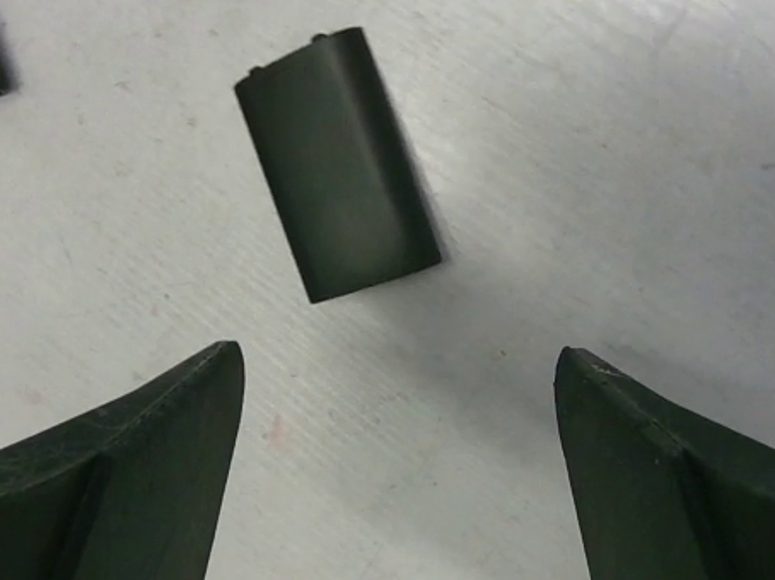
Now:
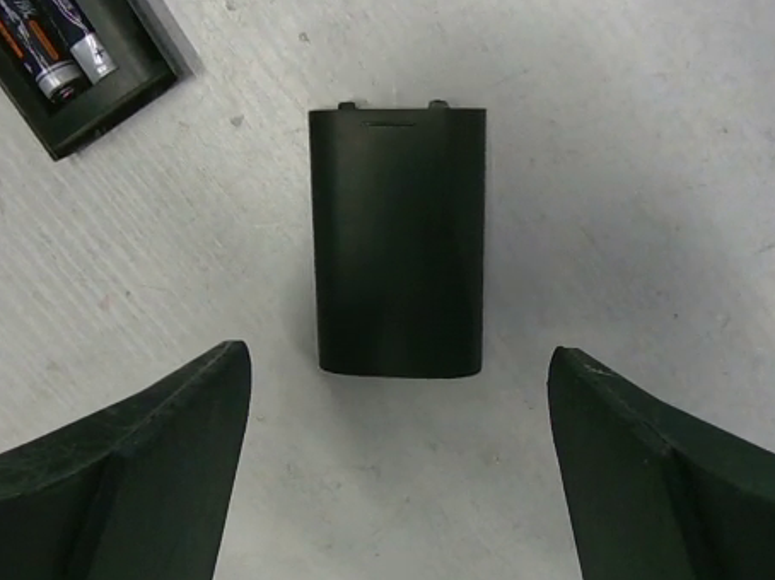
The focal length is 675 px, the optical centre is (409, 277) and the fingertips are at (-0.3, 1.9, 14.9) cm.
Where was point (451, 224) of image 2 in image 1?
[367, 134]
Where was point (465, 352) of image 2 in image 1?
[418, 243]
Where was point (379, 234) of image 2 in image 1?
[315, 166]
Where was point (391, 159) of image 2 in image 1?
[300, 97]
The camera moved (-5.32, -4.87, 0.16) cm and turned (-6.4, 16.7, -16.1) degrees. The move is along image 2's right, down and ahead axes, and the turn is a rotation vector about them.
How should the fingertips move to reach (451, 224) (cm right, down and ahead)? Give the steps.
Same point in image 1: (367, 134)
Lens distortion: small
Corrected for the turn = (367, 134) rotated by (6.4, -16.7, 16.1) degrees = (215, 7)
Disparity in x = 215 − 451 = -236 px
Pixels from centre = 215 − 409 = -194 px
Depth = (focal length × move right − pixels from centre × move ahead) / disparity = (675 × (-5.32) − (-194) × 0.16) / (-236) = (-3591 − (-31.04)) / (-236) = -3559.96 / (-236) = 15.1 cm
Right of the camera = (x − centre x) × depth / focal length = (451 − 409) × 15.1 / 675 = 0.9 cm
Down from the camera = (y − centre y) × depth / focal length = (224 − 277) × 15.1 / 675 = -1.2 cm
Offset = (right, down, depth) − fingertips = (0.9, -1.2, 15.1) − (-0.3, 1.9, 14.9) = (1.2, -3.1, 0.2) cm
Between the fingers? no
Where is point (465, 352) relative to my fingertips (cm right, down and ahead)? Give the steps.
Same point in image 1: (418, 243)
Lens distortion: small
Corrected for the turn = (418, 243) rotated by (6.4, -16.7, 16.1) degrees = (238, 140)
Disparity in x = 238 − 465 = -227 px
Pixels from centre = 238 − 409 = -171 px
Depth = (focal length × move right − pixels from centre × move ahead) / disparity = (675 × (-5.32) − (-171) × 0.16) / (-227) = (-3591 − (-27.36)) / (-227) = -3563.64 / (-227) = 15.7 cm
Right of the camera = (x − centre x) × depth / focal length = (465 − 409) × 15.7 / 675 = 1.3 cm
Down from the camera = (y − centre y) × depth / focal length = (352 − 277) × 15.7 / 675 = 1.7 cm
Offset = (right, down, depth) − fingertips = (1.3, 1.7, 15.7) − (-0.3, 1.9, 14.9) = (1.6, -0.2, 0.8) cm
Between the fingers? maybe
